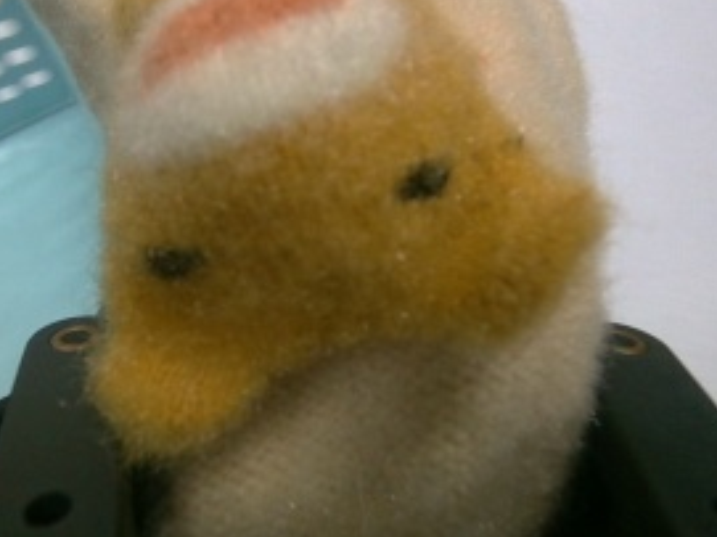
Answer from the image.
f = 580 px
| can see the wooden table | no |
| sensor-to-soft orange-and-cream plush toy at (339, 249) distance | 0.056 m |
